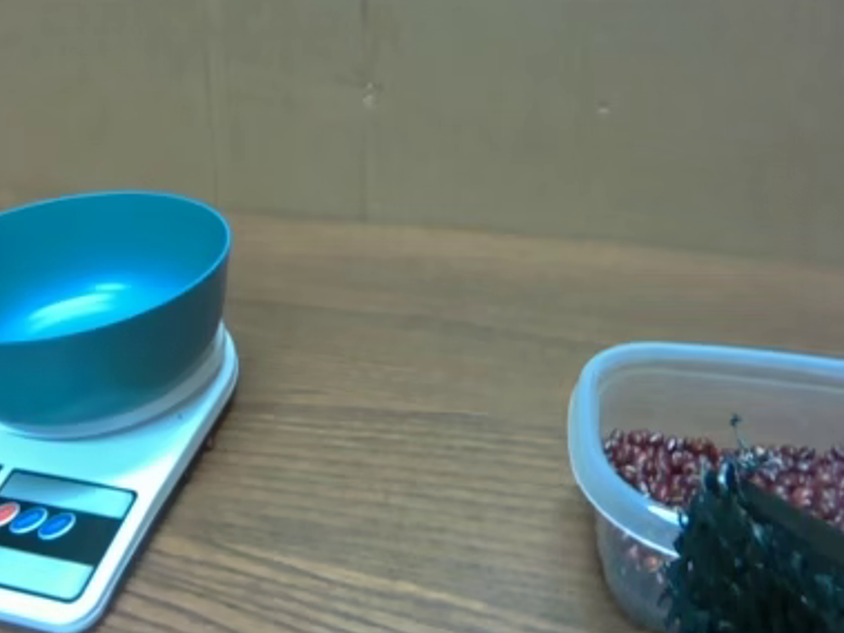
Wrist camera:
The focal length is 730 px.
From the end effector fingertips to the tub at pixel (791, 382) it is 296 mm.
Between the bowl at pixel (61, 299) and the beans at pixel (813, 484), the closer to the fingers is the beans.
